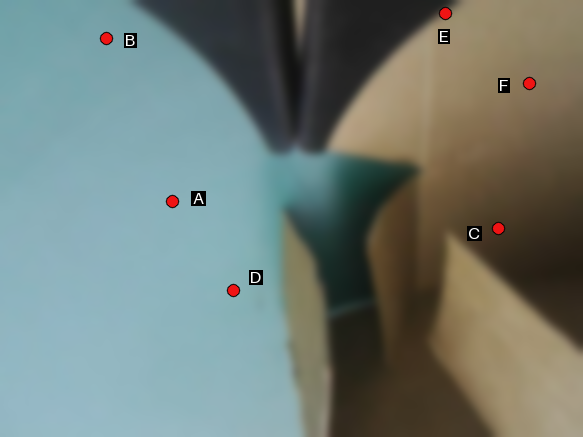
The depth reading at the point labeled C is 37.1 cm.
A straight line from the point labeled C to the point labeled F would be 10.3 cm long.
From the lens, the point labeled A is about 34.5 cm away.
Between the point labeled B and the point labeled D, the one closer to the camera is the point labeled B.
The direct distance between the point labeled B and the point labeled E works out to 19.5 cm.
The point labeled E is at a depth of 30.3 cm.
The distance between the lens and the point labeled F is 32.7 cm.
